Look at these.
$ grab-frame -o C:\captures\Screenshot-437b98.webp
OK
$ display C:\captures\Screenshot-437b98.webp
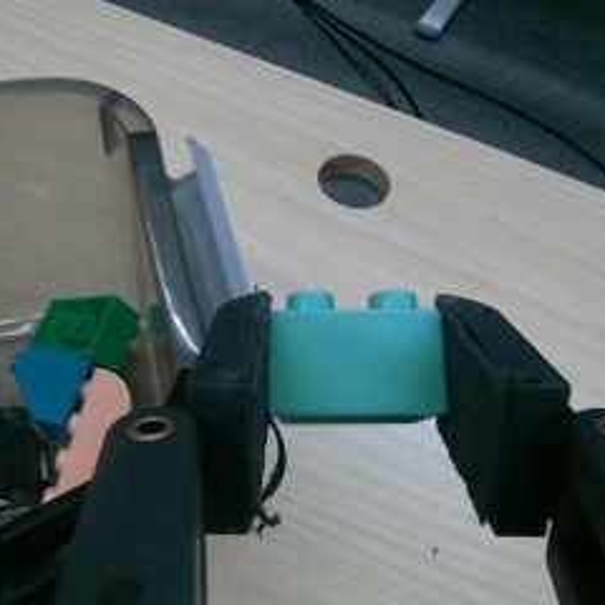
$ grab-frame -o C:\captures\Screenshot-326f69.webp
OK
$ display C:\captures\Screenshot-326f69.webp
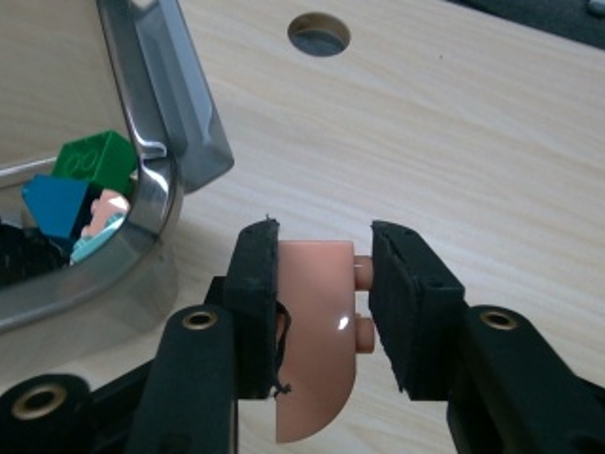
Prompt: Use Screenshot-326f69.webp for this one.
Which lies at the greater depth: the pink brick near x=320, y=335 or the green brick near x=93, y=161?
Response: green brick

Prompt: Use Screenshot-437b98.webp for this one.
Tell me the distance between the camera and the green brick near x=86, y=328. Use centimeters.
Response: 25.5

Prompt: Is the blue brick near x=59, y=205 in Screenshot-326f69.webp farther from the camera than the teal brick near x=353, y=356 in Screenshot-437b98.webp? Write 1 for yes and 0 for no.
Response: 1

